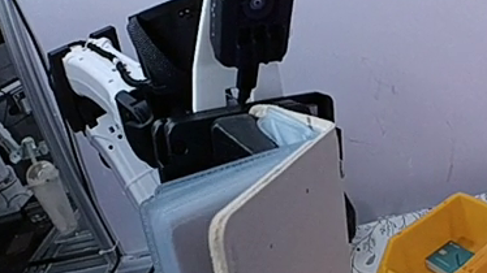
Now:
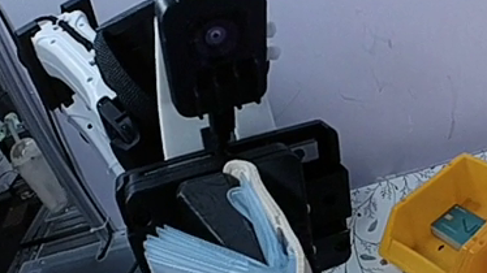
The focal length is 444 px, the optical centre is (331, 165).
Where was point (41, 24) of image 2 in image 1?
[71, 47]
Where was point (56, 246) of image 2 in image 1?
[64, 266]
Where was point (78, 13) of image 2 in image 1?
[104, 39]
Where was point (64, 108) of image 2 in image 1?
[88, 129]
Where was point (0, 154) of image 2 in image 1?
[14, 176]
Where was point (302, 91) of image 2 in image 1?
hidden
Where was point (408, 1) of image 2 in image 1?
[411, 50]
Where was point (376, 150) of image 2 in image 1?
[378, 191]
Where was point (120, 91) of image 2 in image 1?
moved
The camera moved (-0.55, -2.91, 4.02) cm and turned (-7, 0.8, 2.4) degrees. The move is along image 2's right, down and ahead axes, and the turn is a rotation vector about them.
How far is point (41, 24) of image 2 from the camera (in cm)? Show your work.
Same point in image 1: (71, 47)
Lens distortion: too large to triangulate
Depth by eye ≈ 37.4 cm
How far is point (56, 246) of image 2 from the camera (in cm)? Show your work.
Same point in image 1: (64, 266)
Lens distortion: too large to triangulate
Depth by eye ≈ 79.8 cm
